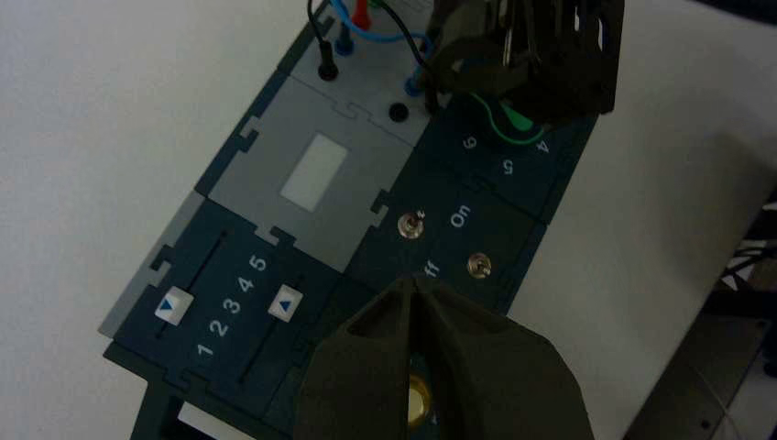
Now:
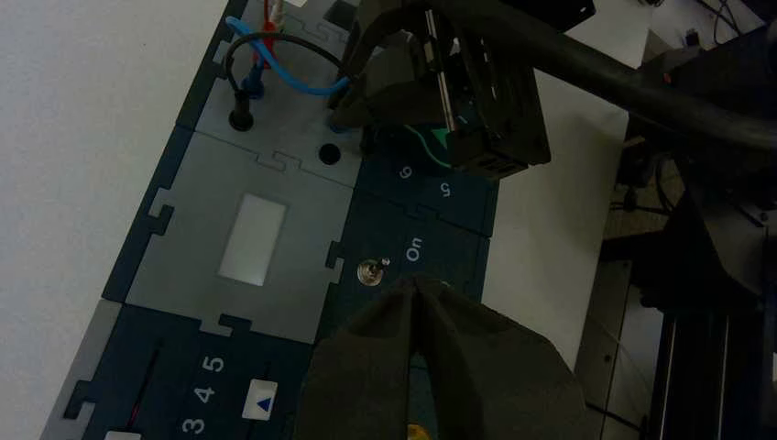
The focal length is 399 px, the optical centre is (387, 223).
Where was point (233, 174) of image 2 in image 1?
[311, 115]
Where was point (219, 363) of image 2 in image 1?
[262, 264]
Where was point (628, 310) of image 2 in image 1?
[747, 380]
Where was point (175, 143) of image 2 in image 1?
[272, 83]
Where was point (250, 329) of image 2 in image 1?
[293, 245]
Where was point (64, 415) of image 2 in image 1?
[151, 265]
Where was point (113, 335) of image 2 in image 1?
[193, 219]
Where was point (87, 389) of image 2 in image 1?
[168, 252]
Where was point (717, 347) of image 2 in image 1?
out of view
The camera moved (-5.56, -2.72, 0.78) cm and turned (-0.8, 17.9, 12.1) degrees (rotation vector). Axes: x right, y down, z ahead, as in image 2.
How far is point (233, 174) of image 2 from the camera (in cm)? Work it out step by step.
Same point in image 1: (311, 115)
Lens distortion: small
Without the rotation = (311, 115) rotated by (0.8, -17.9, -12.1) degrees = (143, 130)
Parallax in x = 143 − 233 = -90 px
Pixels from centre = 143 − 387 = -244 px
Depth = (focal length × move right − pixels from centre × move ahead) ÷ parallax = (399 × (-5.56) − (-244) × 0.78) ÷ (-90) = (-2218.44 − (-190.32)) ÷ (-90) = -2028.12 ÷ (-90) = 22.5 cm
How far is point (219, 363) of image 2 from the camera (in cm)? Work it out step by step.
Same point in image 1: (262, 264)
Lens distortion: small
Without the rotation = (262, 264) rotated by (0.8, -17.9, -12.1) degrees = (120, 309)
Parallax in x = 120 − 219 = -99 px
Pixels from centre = 120 − 387 = -267 px
Depth = (focal length × move right − pixels from centre × move ahead) ÷ parallax = (399 × (-5.56) − (-267) × 0.78) ÷ (-99) = (-2218.44 − (-208.26)) ÷ (-99) = -2010.18 ÷ (-99) = 20.3 cm
